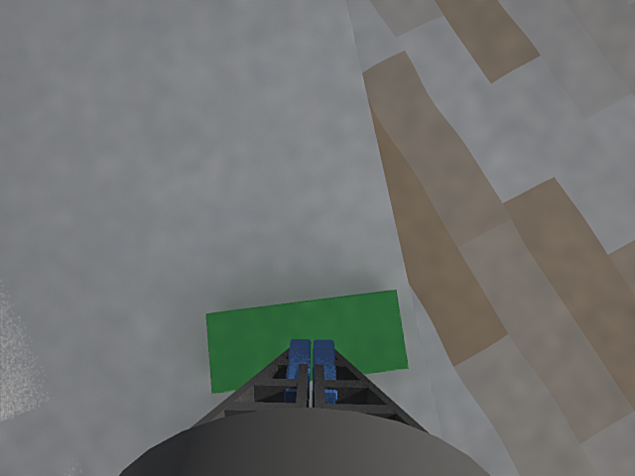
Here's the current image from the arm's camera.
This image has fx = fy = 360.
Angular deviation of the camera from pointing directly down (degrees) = 9
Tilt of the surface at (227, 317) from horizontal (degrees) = 1
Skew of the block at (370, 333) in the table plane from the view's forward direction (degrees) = 86
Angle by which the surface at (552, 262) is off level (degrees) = 0
